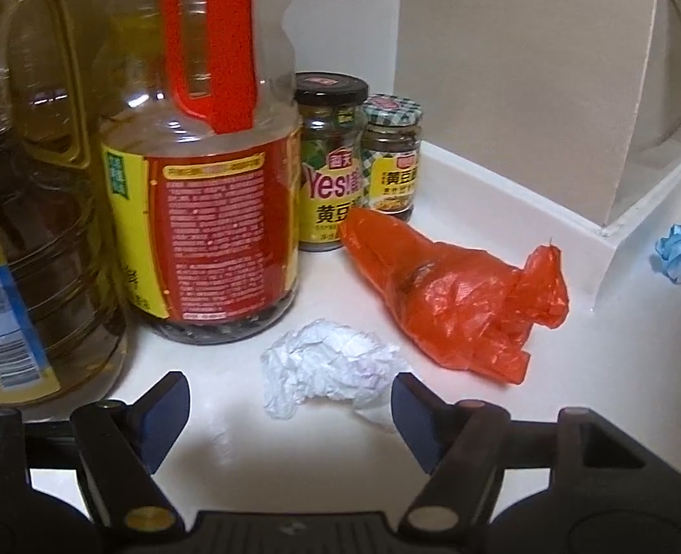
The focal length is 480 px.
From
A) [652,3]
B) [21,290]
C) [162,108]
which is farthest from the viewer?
[652,3]

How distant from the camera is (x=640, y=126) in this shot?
0.28 meters

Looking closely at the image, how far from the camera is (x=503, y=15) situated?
31.2 cm

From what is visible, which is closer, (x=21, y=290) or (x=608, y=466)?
(x=608, y=466)

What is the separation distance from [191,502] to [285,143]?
17.7cm

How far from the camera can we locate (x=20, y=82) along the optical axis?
15.3cm

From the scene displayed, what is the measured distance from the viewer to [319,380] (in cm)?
21.2

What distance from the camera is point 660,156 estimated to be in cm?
36.7

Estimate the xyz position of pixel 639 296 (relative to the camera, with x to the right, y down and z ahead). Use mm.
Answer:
(253, 18, 350)

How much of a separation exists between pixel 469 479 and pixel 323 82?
29.7cm

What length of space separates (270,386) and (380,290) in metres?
0.10

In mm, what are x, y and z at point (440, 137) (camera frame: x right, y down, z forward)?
(89, -121, 409)

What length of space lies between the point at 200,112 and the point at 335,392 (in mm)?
138

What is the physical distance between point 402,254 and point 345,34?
207mm

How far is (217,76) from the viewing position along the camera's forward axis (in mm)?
192

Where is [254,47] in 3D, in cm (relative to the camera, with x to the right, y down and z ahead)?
(-3.7, -10.3, 19.9)

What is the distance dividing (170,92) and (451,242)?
26.6 cm

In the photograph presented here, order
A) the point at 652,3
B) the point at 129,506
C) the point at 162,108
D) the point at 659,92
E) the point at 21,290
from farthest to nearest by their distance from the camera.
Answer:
the point at 659,92 > the point at 652,3 > the point at 162,108 > the point at 21,290 > the point at 129,506

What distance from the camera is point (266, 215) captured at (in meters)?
0.24

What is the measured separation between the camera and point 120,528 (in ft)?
0.18

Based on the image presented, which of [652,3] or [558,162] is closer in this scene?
[652,3]

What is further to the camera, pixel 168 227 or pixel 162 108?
pixel 168 227

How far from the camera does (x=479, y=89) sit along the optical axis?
1.174ft
